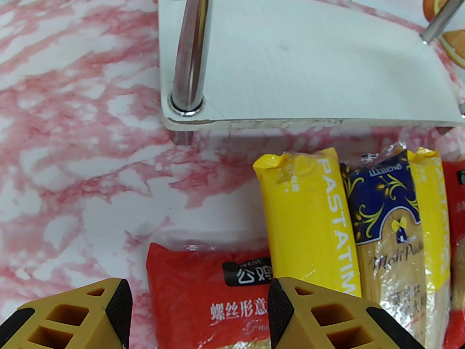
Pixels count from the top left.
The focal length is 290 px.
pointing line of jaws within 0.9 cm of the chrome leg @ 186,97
no
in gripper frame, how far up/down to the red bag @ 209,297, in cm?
down: 10.1 cm
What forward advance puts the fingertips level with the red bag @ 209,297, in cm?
roughly 5.9 cm
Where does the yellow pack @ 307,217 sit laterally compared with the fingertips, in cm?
right: 8.9 cm
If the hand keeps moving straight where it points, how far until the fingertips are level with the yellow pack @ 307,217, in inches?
roughly 3.5 in
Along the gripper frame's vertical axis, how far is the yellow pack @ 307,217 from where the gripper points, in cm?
down: 5.1 cm
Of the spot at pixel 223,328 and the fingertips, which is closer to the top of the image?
the fingertips
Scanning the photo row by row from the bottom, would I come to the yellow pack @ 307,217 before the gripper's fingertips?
no
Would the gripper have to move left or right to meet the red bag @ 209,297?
right
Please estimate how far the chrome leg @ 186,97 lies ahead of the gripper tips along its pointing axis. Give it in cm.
roughly 15.2 cm
